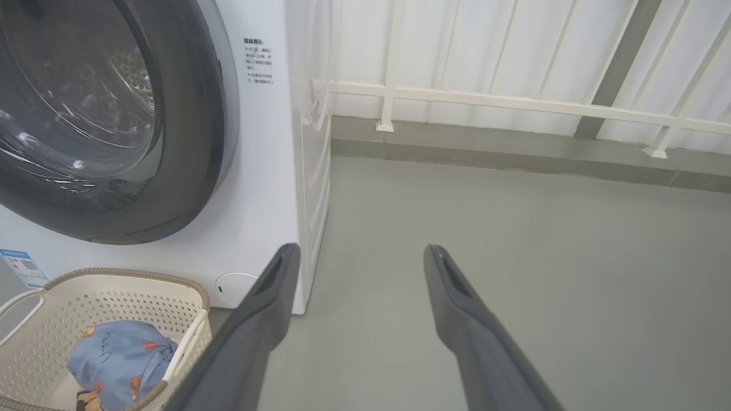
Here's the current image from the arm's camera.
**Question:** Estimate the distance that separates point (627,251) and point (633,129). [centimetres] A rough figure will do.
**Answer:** 80

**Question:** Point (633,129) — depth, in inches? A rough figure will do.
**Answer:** 55

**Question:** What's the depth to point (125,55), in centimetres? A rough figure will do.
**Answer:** 40

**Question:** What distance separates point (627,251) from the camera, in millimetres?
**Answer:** 899

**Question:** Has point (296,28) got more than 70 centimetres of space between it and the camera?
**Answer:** no

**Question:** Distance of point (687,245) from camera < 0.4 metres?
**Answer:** no

